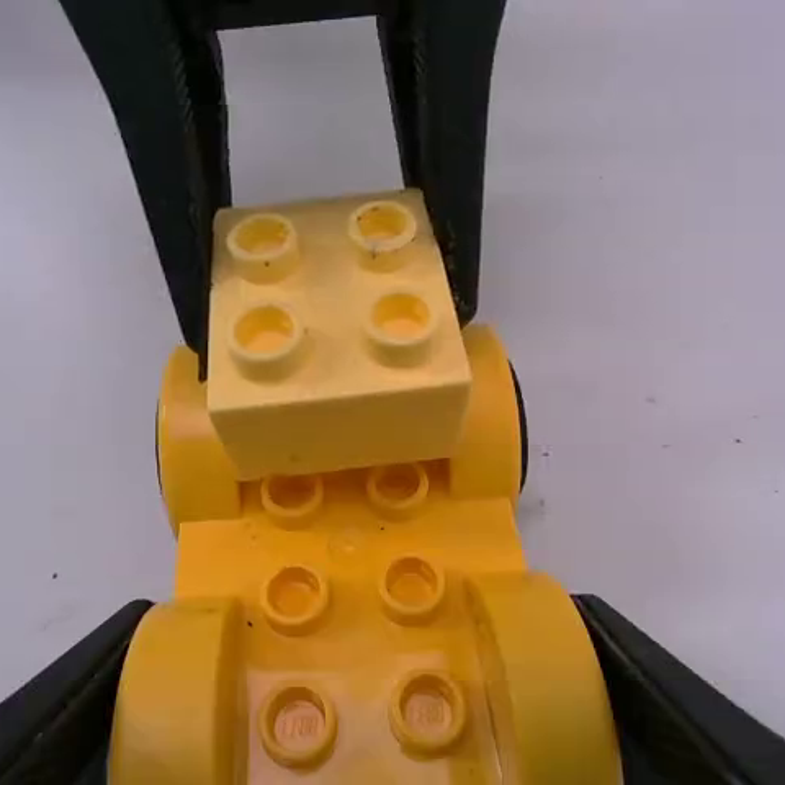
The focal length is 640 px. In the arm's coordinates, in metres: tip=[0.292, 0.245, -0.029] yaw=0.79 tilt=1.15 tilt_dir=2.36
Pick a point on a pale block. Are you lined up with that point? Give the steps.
Pale block: at (334, 327)
Going straight down, the gripper lands at: (371, 635)
Gap right in the picture ~ -0.004 m
Gap up in the picture ~ 0.028 m
Picture right, in the arm's axes = (cos(yaw), sin(yaw)) = (cos(0.79), sin(0.79)) = (0.704, 0.710)
Picture up, in the arm's axes = (-sin(yaw), cos(yaw)) = (-0.710, 0.704)
Move = gap right * picture right + gap up * picture up = -0.004 * (0.704, 0.710) + 0.028 * (-0.710, 0.704) = (-0.023, 0.017) m
Goal = tip + move = (0.292, 0.245) + (-0.023, 0.017) = (0.269, 0.262) m
Distance to move = sqrt((-0.023)**2 + 0.017**2) = 0.029 m
Lined up (within 0.02 m)? 0.029 >= 0.02, so no
